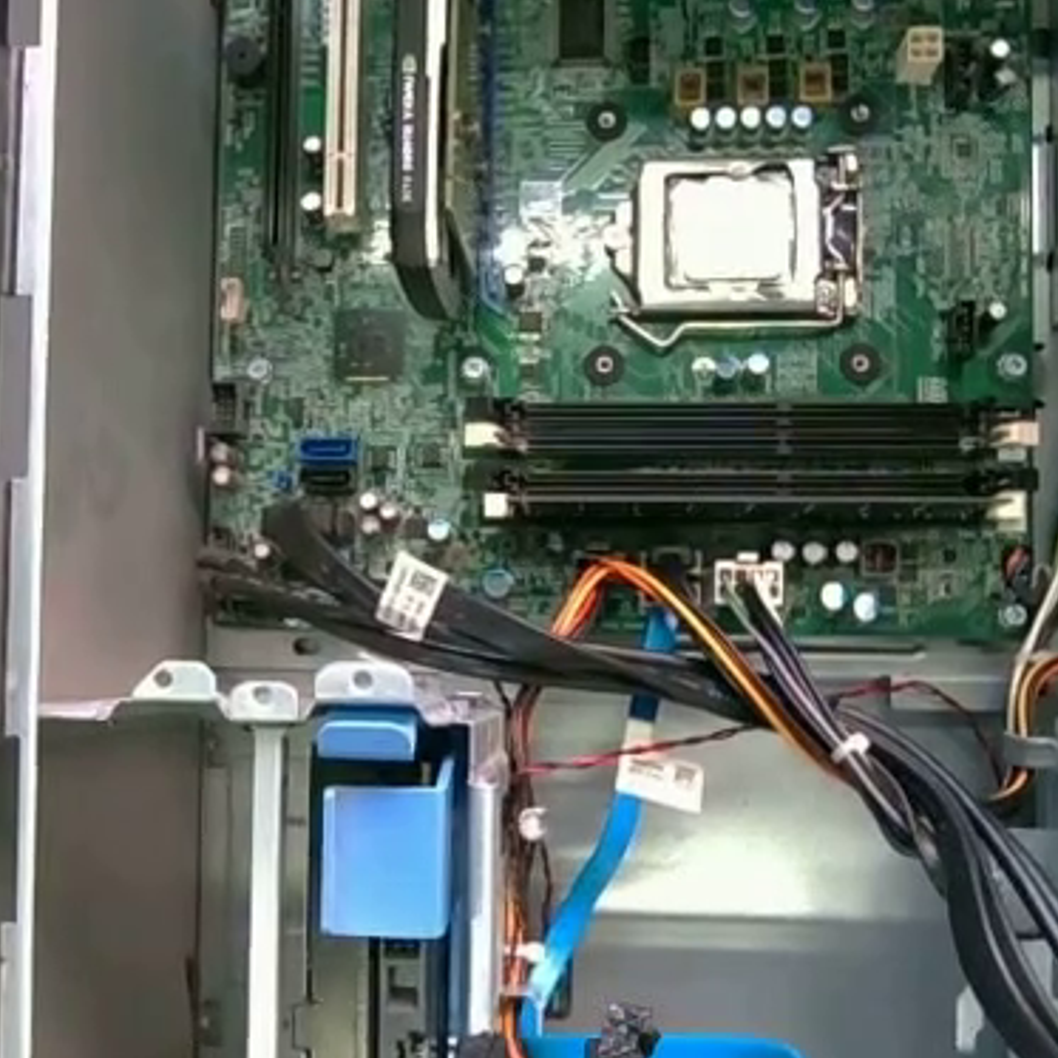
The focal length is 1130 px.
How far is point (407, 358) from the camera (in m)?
0.34
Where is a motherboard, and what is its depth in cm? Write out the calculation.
Position in the image: (625, 248)
Edge pixels: (219, 294), (1031, 294)
Size in pixels = 1031 - 219 = 812 px
Physical size ≈ 24.0 cm
Depth = focal length · physical size / size in pixels = 1130 · 24.0 / 812 = 33.4 cm
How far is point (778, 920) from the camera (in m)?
0.34
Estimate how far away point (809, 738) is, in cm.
27.2
